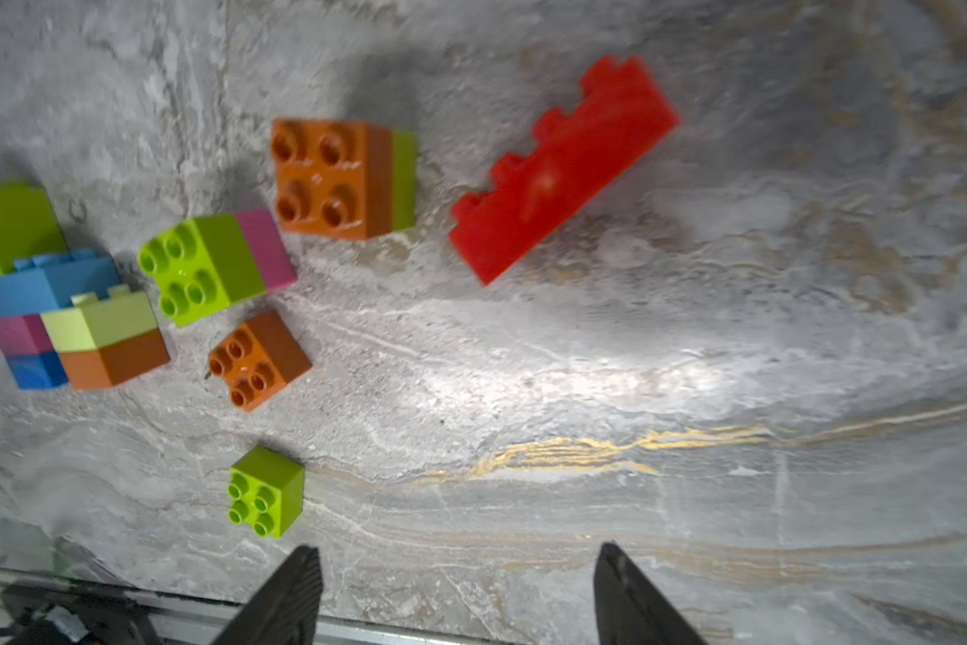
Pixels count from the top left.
Would it be a mistake to describe the long blue brick located at (x=48, y=279) as being to the left of the red lego brick located at (x=590, y=143) in this photo? -> no
If someone pokes the left side of the long blue brick located at (x=48, y=279) from the camera's perspective, does it slide closer or farther with respect to the lime green studded plastic brick located at (x=196, y=259)? -> closer
If a tape measure were stretched from the red lego brick located at (x=590, y=143) to the lime green studded plastic brick located at (x=196, y=259), which way would it unroll in the image, right or left? -> left
